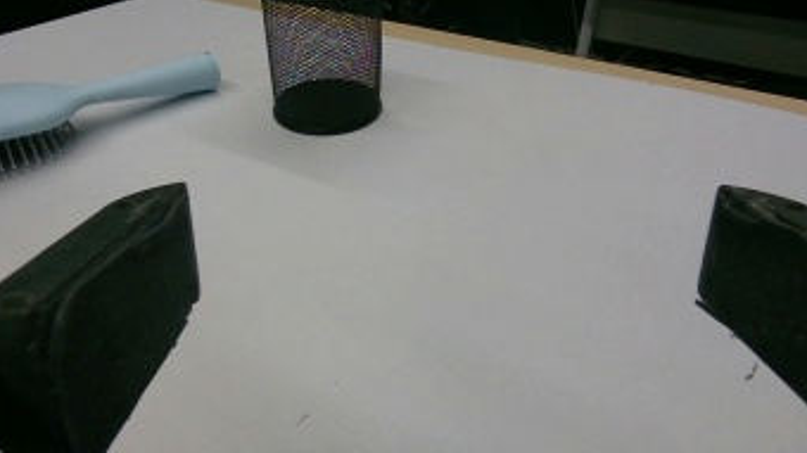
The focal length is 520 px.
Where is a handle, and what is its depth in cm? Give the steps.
Location: (188, 74)
Edge pixels: (78, 97), (216, 69)
Size in the image = √((216 - 78)² + (97 - 69)²) = 141 px
Real size ≈ 10.0 cm
Distance = focal length · real size / size in the image = 520 · 10.0 / 141 = 36.9 cm
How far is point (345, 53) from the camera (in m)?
0.34
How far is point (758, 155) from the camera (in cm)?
35.0
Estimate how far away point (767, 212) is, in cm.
7.3
